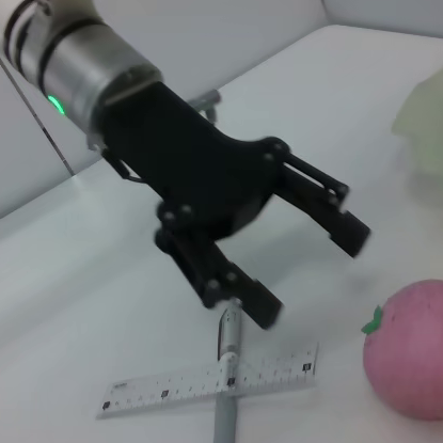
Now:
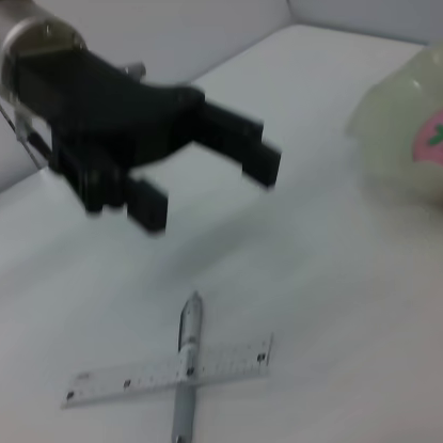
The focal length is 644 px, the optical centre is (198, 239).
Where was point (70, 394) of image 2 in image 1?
[107, 404]
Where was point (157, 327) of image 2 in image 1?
[195, 334]
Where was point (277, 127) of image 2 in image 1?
[315, 129]
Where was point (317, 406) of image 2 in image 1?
[369, 419]
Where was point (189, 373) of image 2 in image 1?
[230, 383]
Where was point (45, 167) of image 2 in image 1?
[79, 173]
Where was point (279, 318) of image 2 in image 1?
[324, 326]
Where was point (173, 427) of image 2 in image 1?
[214, 440]
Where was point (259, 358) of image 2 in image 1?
[305, 367]
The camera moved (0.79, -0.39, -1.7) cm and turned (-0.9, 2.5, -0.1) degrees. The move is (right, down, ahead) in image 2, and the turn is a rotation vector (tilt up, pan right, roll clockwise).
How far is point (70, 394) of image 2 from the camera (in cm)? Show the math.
Match in image 1: (107, 404)
Lens distortion: small
Without the rotation = (107, 404) rotated by (0.9, -2.5, 0.1) degrees = (78, 394)
Disparity in x = 78 − 70 = 8 px, too small to triangulate
Estimated depth ≈ 45.4 cm
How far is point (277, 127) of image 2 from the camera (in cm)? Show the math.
Match in image 1: (315, 129)
Lens distortion: small
Without the rotation = (315, 129) rotated by (0.9, -2.5, 0.1) degrees = (287, 120)
Disparity in x = 287 − 277 = 10 px
Pixels from centre = 287 − 198 = 89 px
Depth = (focal length × move right − pixels from centre × move ahead) / disparity = (644 × 0.79 − 89 × (-1.7)) / 10 = (508.76 − (-151.3)) / 10 = 660.06 / 10 = 66.0 cm
